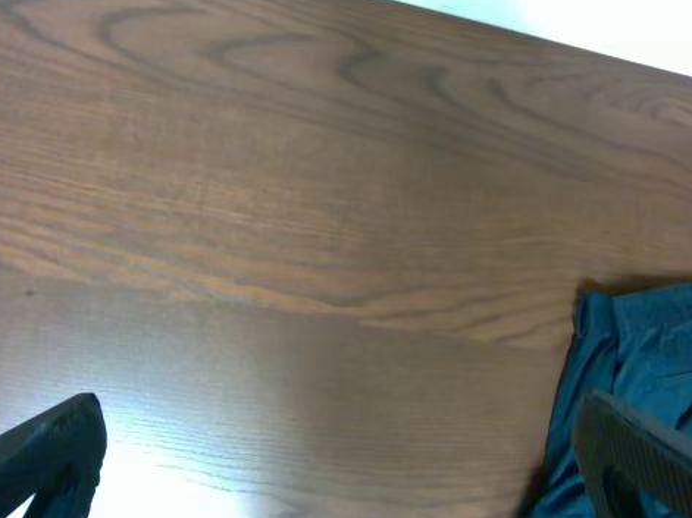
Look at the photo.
Operator: 22 centimetres: is point (35, 273) farther than that from the camera? True or false?
Robot: true
Operator: Compute the depth of the teal garment at pixel (678, 377) in camera coordinates.
Robot: around 48.6 centimetres
Operator: Work out how far point (25, 236) is from the camera's viewpoint.
Robot: around 42.3 centimetres
Operator: Between point (34, 351) and the teal garment at pixel (678, 377), how far is it?
Robot: around 61.7 centimetres
Operator: For this image, is point (403, 366) less than 90 centimetres away from the camera? True or false?
Robot: true
Operator: Tell me how far into the scene point (450, 462) sits, measured from the camera.
Robot: around 47.2 centimetres
Operator: What's the depth of point (397, 501) in this frame?
Robot: around 45.8 centimetres
Operator: how about point (34, 351), is it farther than 70 centimetres from the camera
True or false?
Robot: false
